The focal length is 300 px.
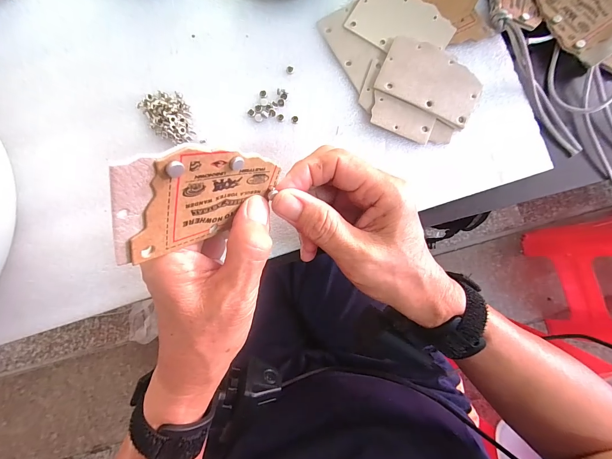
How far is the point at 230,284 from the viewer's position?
15.4cm

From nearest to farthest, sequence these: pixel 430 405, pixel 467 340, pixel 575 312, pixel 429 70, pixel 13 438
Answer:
pixel 467 340 → pixel 429 70 → pixel 430 405 → pixel 575 312 → pixel 13 438

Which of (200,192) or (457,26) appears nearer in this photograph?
(200,192)

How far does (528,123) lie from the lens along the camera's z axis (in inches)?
10.01

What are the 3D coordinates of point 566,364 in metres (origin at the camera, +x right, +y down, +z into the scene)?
(0.200, 0.103, 0.222)

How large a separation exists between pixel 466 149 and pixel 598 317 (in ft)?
2.879

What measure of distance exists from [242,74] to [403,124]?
0.147 meters

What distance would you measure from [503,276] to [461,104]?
95.1 cm

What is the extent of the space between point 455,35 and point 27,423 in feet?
4.857

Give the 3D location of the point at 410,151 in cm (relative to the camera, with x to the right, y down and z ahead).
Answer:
(8.9, -6.7, 25.1)

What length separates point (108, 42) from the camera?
26.6 centimetres

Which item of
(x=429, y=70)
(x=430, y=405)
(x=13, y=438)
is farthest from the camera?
(x=13, y=438)

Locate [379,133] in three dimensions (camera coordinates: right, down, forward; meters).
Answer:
(0.063, -0.082, 0.253)

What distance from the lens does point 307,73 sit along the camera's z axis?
26.0 centimetres

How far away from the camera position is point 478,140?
0.823 feet

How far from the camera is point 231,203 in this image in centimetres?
16.0

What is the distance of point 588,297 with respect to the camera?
783 mm

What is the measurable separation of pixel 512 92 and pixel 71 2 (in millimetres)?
400

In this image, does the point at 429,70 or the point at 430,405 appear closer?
the point at 429,70

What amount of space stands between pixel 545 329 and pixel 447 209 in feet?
3.360

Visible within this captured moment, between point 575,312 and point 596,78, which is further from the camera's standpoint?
point 575,312

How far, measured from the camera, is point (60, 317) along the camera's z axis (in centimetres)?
23.9

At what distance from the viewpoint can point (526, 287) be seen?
98.9cm
